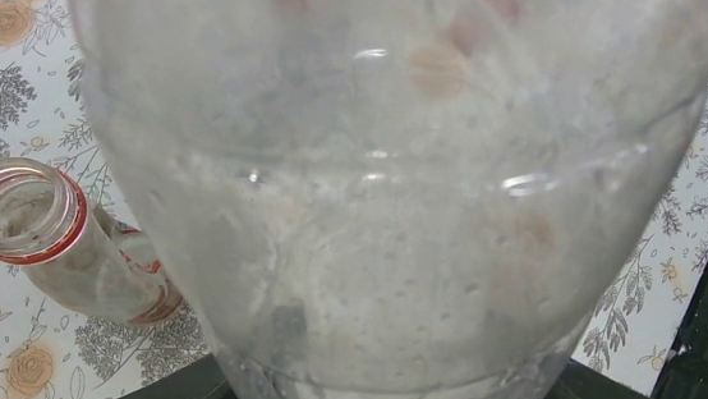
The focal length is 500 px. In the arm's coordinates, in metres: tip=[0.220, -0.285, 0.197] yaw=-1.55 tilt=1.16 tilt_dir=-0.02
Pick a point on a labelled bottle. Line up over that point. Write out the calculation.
Labelled bottle: at (95, 264)
Where the gripper would land: (394, 319)
Gap right in the image ≈ -0.126 m
Gap up in the image ≈ 0.034 m
Image right, in the arm's axes = (cos(yaw), sin(yaw)) = (cos(-1.55), sin(-1.55)) = (0.021, -1.000)
Image up, in the arm's axes = (-sin(yaw), cos(yaw)) = (1.000, 0.021)
Move = gap right * image right + gap up * image up = -0.126 * (0.021, -1.000) + 0.034 * (1.000, 0.021) = (0.031, 0.127) m
Goal = tip + move = (0.220, -0.285) + (0.031, 0.127) = (0.251, -0.158) m
Length of the move = sqrt(0.031^2 + 0.127^2) = 0.131 m
Lined up before moving (within 0.02 m)? 0.131 >= 0.02, so no
